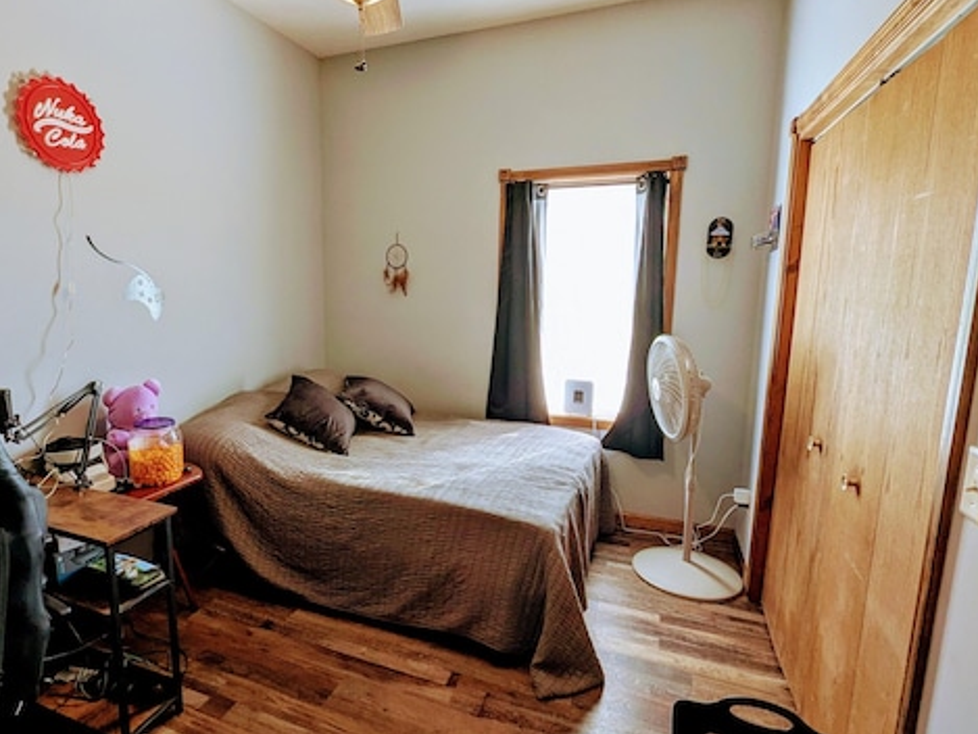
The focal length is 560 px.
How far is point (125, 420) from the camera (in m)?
2.283
